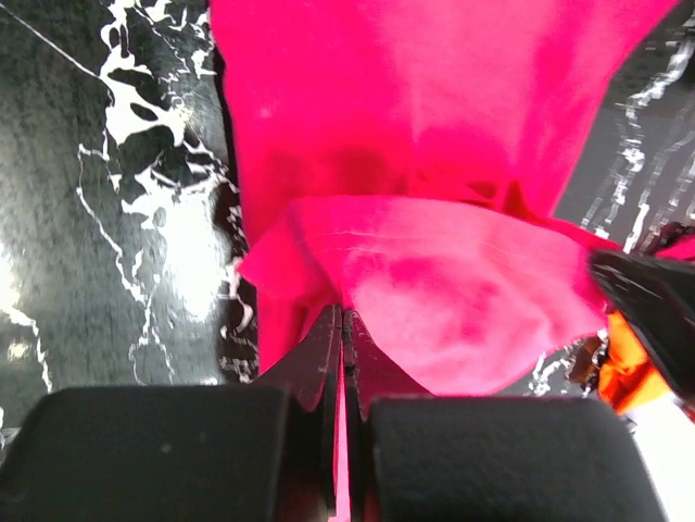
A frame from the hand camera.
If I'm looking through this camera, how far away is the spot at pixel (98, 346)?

19.3 cm.

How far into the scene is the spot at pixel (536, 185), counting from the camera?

25.9 cm.

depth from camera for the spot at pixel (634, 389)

48.0 cm.

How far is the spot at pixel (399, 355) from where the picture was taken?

19.6 cm.

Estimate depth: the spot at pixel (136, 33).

14.7 cm.

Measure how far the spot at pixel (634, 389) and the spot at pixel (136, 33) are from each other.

56.8 cm.

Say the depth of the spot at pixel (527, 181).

25.3 cm.

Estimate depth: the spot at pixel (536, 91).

23.0 cm.

